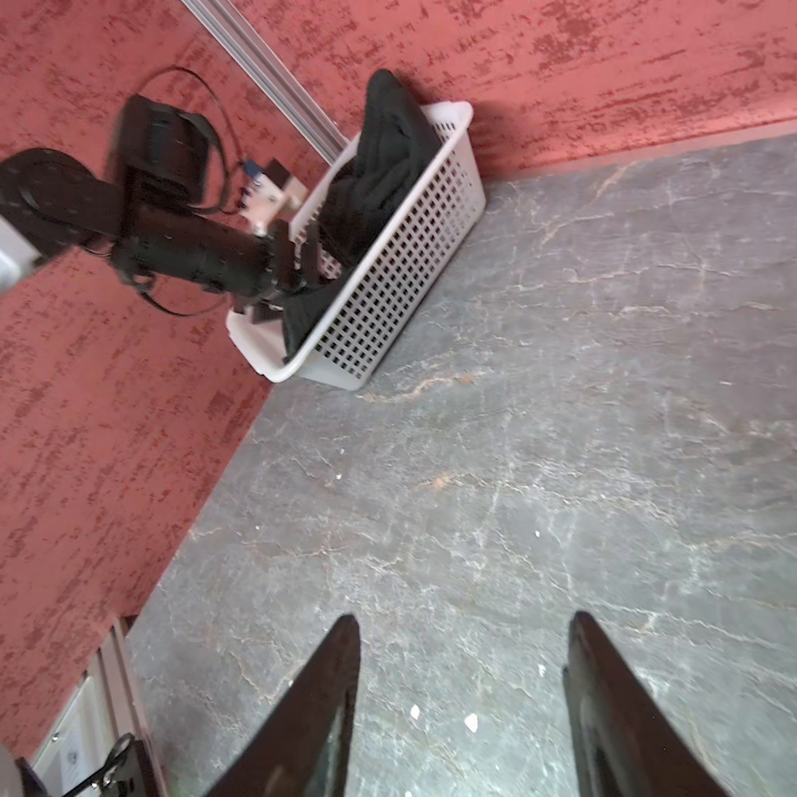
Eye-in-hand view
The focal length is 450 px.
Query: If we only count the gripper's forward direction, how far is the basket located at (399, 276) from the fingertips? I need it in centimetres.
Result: 43.2 cm more.
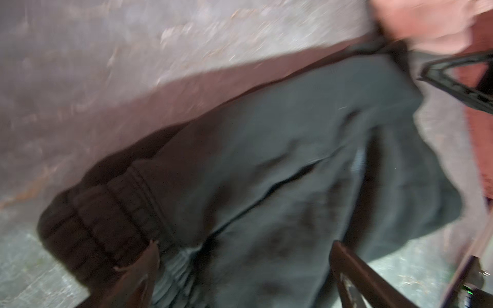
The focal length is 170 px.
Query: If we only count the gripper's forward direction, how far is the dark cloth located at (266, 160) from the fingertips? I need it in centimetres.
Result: 8.4 cm more.
